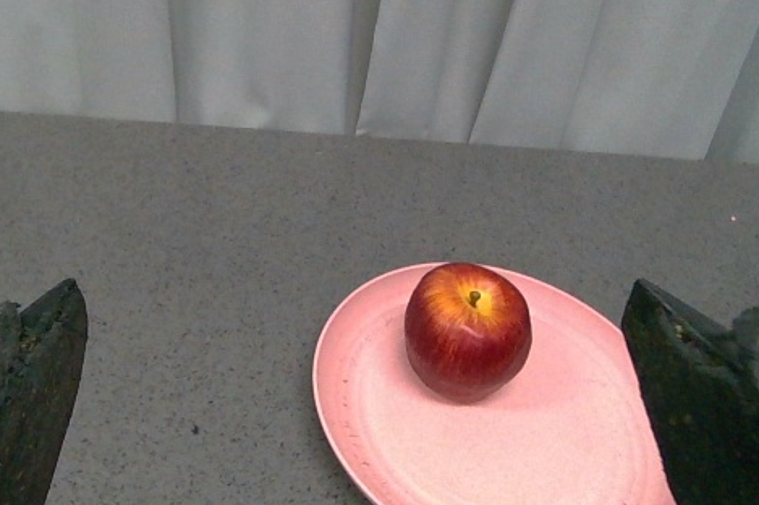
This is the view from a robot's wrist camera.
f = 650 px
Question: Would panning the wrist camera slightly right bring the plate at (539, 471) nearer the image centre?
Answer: yes

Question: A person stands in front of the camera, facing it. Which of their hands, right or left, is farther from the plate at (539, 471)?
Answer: right

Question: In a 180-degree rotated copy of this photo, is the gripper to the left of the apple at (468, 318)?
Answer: no

